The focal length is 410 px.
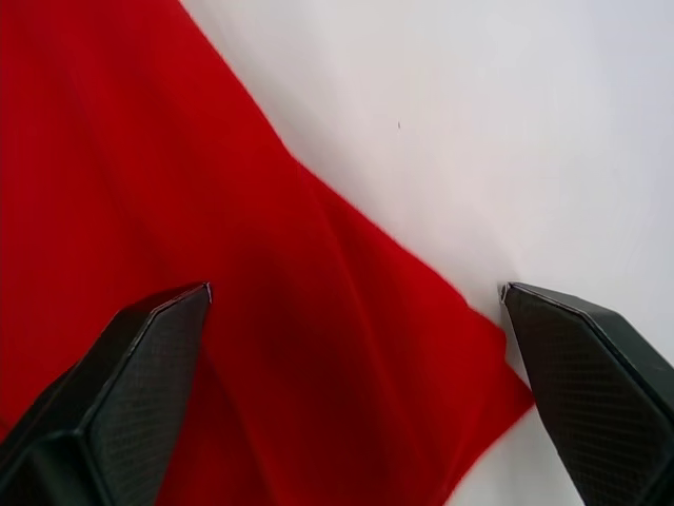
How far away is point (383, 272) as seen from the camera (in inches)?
3.87

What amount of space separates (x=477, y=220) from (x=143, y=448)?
0.09 metres

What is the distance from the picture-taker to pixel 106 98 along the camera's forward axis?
106mm

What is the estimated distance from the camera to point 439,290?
0.317 feet

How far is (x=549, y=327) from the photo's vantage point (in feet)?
0.27

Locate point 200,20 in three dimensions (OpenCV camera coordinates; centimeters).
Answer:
(-3.8, -6.4, 11.4)

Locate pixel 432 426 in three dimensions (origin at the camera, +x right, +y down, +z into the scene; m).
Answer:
(0.021, 0.038, 0.088)

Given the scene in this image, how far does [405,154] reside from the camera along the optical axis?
0.11 meters

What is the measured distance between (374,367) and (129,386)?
0.161 ft

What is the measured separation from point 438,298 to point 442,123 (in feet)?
0.15

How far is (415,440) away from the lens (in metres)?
0.09

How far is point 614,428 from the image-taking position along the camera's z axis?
0.209 ft

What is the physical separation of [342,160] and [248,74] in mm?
36

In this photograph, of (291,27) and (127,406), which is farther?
(291,27)

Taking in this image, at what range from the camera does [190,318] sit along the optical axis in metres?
0.09

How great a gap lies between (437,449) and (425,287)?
0.115 ft

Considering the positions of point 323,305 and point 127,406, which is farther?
point 323,305

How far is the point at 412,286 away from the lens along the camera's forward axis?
0.10m

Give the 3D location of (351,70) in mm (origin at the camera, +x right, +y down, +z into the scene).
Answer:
(4, -48, 109)

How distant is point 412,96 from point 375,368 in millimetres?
68
